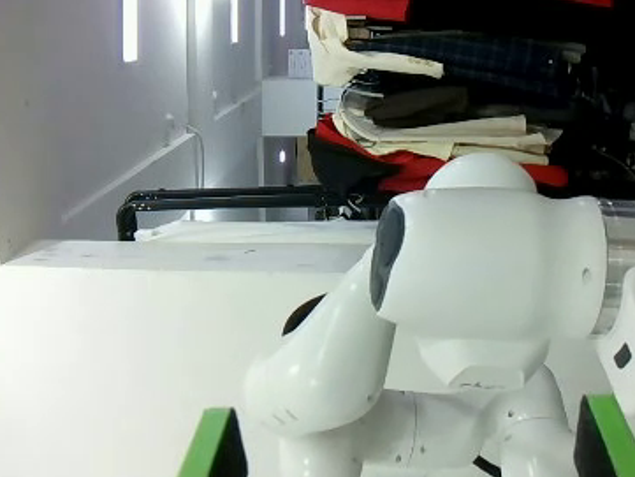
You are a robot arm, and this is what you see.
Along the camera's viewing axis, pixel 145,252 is 2.05 m out.
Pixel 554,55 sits 1.73 m from the camera.
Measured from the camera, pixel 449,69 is 1.77 m away.
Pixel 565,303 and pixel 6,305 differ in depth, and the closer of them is pixel 565,303.
